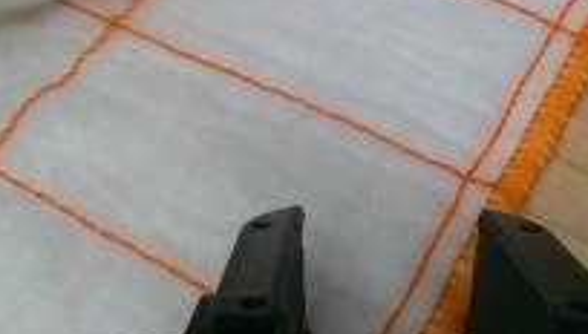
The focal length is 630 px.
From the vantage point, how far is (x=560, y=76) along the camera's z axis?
138mm

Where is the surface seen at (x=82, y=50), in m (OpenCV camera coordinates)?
(-0.049, -0.027, 0.152)

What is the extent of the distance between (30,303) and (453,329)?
77 millimetres

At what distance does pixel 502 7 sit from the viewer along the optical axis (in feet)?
0.50

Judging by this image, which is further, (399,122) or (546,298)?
(399,122)

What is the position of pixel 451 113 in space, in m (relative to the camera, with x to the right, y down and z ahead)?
(0.034, -0.011, 0.134)

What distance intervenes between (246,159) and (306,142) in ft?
0.04

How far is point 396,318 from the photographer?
0.11 metres

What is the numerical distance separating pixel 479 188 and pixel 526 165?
0.036ft

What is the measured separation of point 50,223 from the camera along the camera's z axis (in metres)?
0.12

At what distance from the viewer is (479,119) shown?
133 mm

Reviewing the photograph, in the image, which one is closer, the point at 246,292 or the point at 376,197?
the point at 246,292

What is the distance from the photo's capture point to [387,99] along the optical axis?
138 mm

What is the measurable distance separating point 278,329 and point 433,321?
0.05 m

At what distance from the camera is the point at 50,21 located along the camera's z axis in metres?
0.16

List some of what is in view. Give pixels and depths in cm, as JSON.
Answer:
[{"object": "cloth", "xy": [148, 107], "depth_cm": 14.1}]

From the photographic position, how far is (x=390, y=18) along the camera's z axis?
152mm

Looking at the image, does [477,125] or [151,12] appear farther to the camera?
[151,12]
